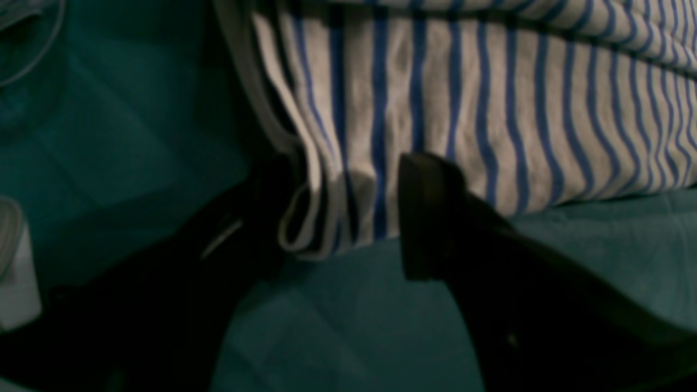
> Which is the closer of the two, pixel (119, 25) or pixel (540, 169)?
pixel (119, 25)
> Taking depth into account, what's the distance between pixel (540, 169) and pixel (389, 60) (centimeters)? Roughly is fine. Digits only.
9
> Estimate the camera's range to pixel (150, 147). Answer in centimeters. Roughly is fine. Digits only.
11
> Guess how far pixel (389, 60) is from the lens. Answer in centimeters. Roughly is fine. Digits only.
11
